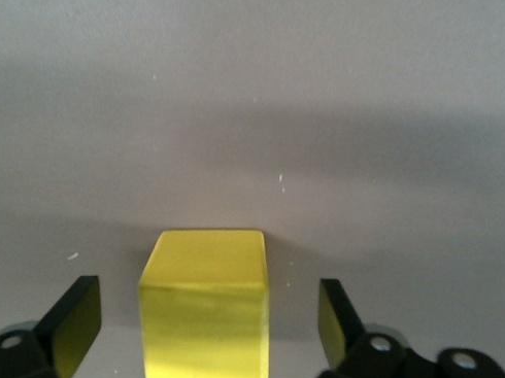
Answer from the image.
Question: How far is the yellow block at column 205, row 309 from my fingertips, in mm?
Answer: approx. 16 millimetres

